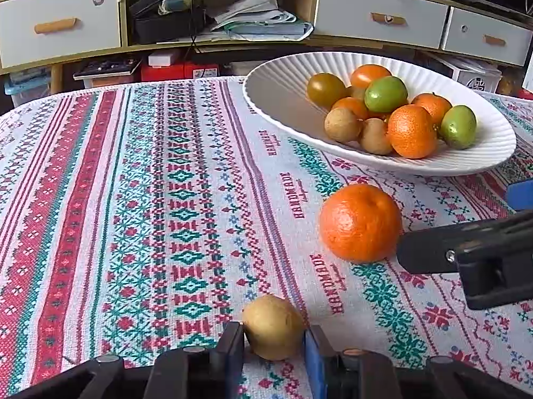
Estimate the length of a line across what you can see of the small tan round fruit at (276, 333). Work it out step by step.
Actual span ≈ 2.7 cm
Edge pixels: (261, 296), (286, 358)
Span in the image = √((286 - 261)² + (358 - 296)²) = 67 px
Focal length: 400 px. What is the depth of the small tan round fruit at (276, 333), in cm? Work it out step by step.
Distance from the camera = focal length · actual span / span in the image = 400 · 2.7 / 67 = 16.1 cm
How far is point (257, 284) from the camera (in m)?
0.193
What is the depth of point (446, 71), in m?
1.246
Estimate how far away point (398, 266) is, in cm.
20.7
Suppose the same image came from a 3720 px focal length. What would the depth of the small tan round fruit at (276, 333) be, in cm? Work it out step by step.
Distance from the camera = focal length · actual span / span in the image = 3720 · 2.7 / 67 = 149.9 cm
